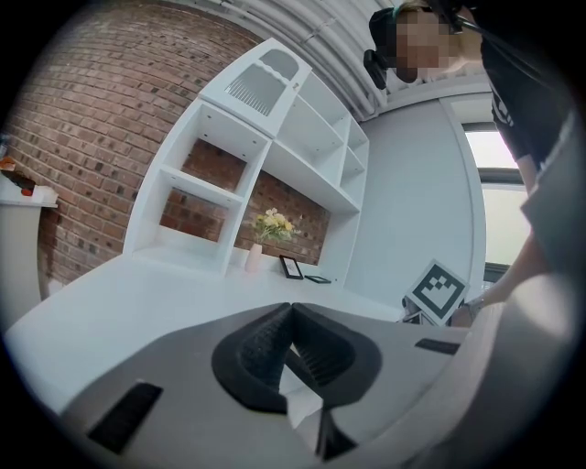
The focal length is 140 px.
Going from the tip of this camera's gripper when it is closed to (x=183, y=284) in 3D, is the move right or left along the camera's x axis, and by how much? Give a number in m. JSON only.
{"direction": "left", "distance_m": 0.250}

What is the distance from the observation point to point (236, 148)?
50.9cm

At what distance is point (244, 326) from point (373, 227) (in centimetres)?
119.4

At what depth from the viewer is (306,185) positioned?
72.5 centimetres

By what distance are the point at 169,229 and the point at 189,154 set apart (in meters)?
0.359

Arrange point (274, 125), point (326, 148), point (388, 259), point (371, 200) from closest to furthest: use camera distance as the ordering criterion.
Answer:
point (274, 125), point (326, 148), point (388, 259), point (371, 200)

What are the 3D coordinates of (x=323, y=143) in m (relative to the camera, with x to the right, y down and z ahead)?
(0.193, -0.548, 0.749)

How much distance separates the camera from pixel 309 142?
77.2 centimetres

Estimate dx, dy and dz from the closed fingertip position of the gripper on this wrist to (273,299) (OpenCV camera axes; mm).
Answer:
(-62, 136, 260)

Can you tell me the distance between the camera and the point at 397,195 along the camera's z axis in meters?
0.938

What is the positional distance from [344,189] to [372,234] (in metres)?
0.434

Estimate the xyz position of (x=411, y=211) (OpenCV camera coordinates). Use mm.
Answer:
(885, -160, 832)

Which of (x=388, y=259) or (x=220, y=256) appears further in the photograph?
(x=388, y=259)

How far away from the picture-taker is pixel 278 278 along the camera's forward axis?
0.630 meters

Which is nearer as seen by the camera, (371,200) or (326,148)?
(326,148)

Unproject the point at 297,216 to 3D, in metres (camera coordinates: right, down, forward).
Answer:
(0.034, -0.110, 0.932)

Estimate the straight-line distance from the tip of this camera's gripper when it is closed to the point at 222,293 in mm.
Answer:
268

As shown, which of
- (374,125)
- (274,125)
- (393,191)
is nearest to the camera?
(274,125)

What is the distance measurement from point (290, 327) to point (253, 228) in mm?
689

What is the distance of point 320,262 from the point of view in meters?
0.969

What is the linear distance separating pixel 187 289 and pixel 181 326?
0.397 ft

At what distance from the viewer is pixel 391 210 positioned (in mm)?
954

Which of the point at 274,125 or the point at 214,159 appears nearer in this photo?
the point at 274,125

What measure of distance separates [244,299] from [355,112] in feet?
6.983

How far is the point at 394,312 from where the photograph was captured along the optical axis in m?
0.494

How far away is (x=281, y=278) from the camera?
2.121 feet

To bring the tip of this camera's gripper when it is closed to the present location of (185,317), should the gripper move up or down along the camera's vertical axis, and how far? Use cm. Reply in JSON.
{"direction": "down", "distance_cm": 7.8}
